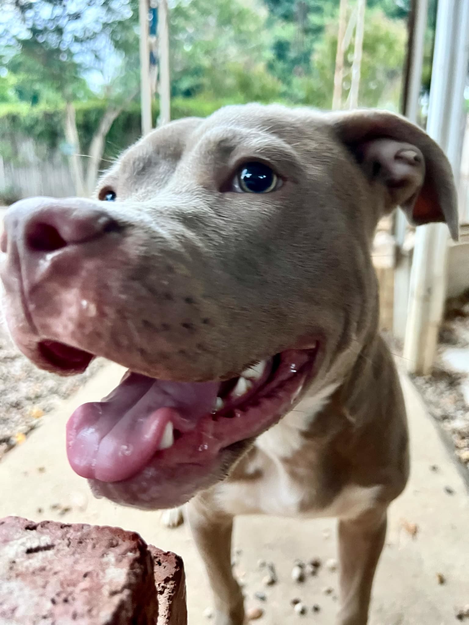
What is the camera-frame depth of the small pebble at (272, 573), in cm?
60.7
